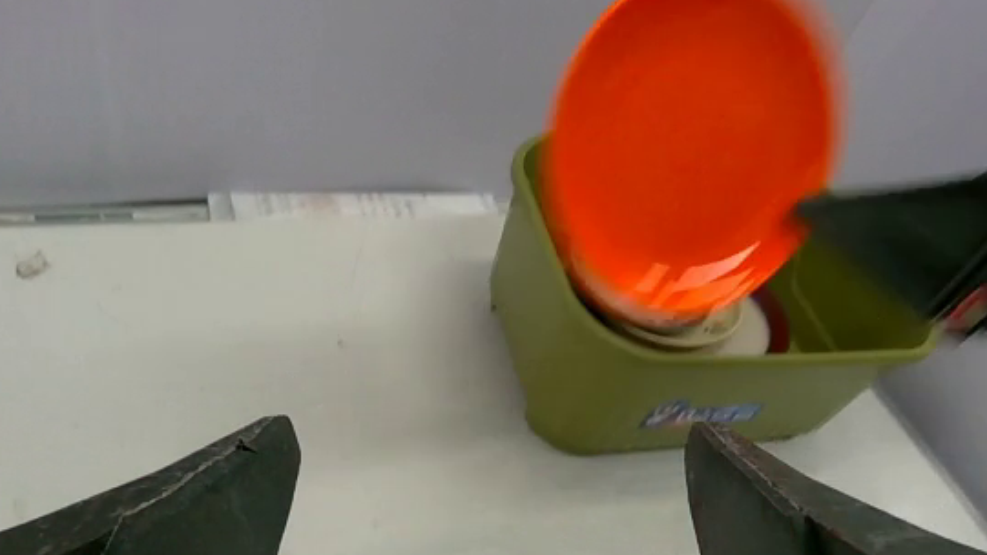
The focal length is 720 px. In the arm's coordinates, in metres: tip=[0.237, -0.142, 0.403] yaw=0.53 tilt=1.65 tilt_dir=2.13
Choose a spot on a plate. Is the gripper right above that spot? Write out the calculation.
Plate: pixel (694, 130)
Going straight down, the gripper lands: below the picture
Error right in the picture ≈ 0.097 m
Error up in the picture ≈ 0.212 m
Picture right, in the arm's axes = (cos(yaw), sin(yaw)) = (cos(0.53), sin(0.53)) = (0.863, 0.506)
Picture up, in the arm's axes = (-sin(yaw), cos(yaw)) = (-0.506, 0.863)
Move = error right × picture right + error up × picture up = 0.097 × (0.863, 0.506) + 0.212 × (-0.506, 0.863) = (-0.024, 0.232) m
New position = tip + move = (0.237, -0.142) + (-0.024, 0.232) = (0.213, 0.090) m
Distance to move = √((-0.024)² + 0.232²) = 0.233 m
Lined up (within 0.02 m)? 0.233 ≥ 0.02, so no
